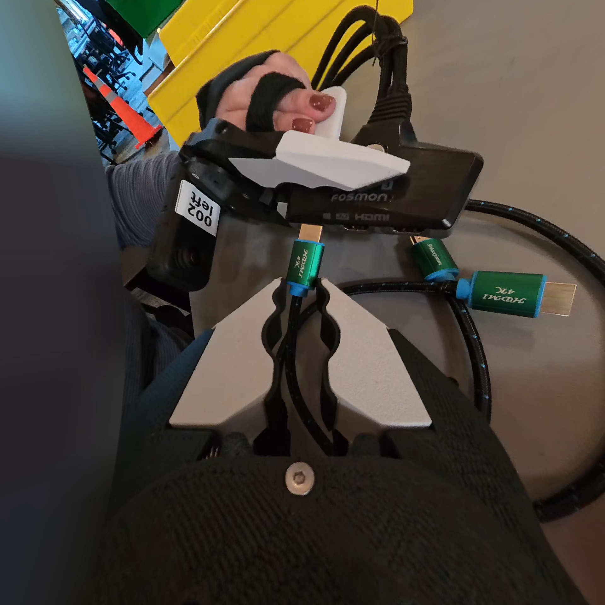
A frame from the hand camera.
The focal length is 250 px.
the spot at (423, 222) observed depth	11.3 cm
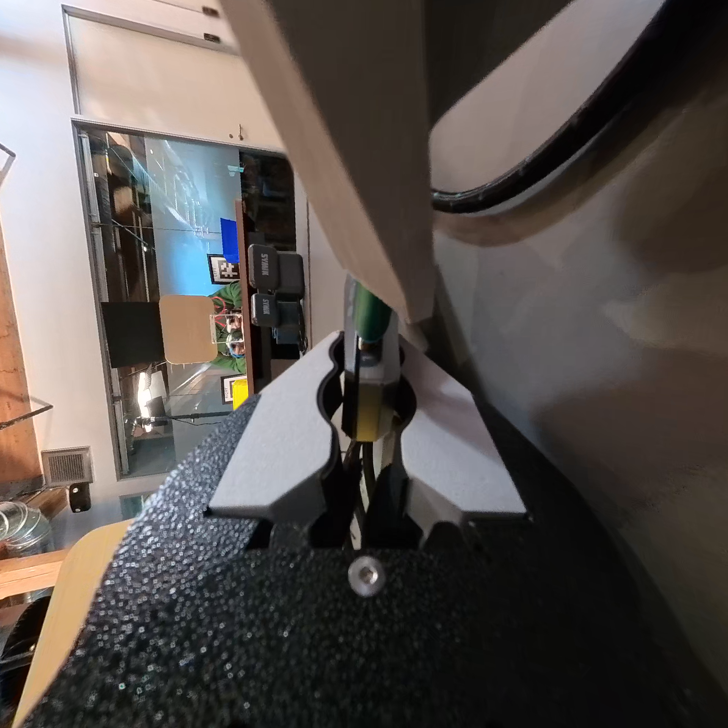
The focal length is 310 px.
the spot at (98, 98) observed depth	303.7 cm
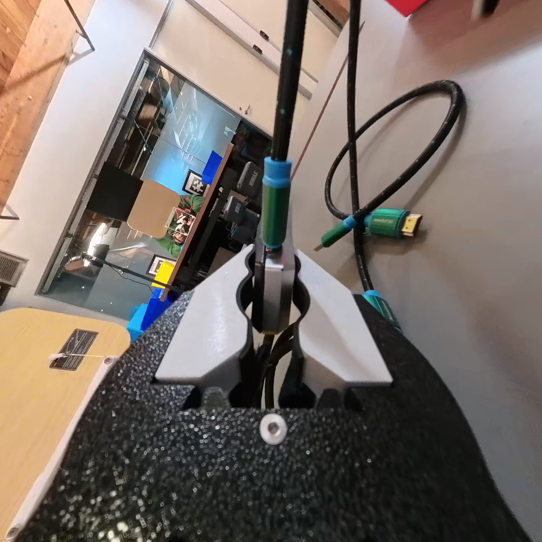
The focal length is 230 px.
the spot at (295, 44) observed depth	6.4 cm
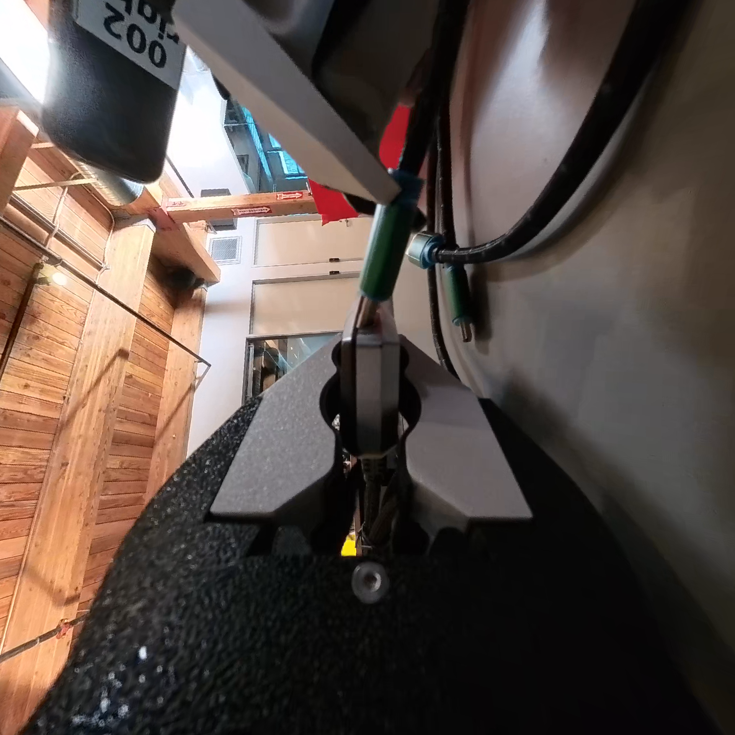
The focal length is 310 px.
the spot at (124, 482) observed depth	332.8 cm
